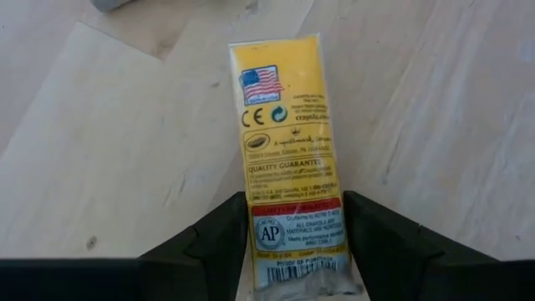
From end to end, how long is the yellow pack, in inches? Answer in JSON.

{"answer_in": 3.0}

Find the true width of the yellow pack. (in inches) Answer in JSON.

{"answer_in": 1.2}

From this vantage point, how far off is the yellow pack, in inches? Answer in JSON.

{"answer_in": 3.5}

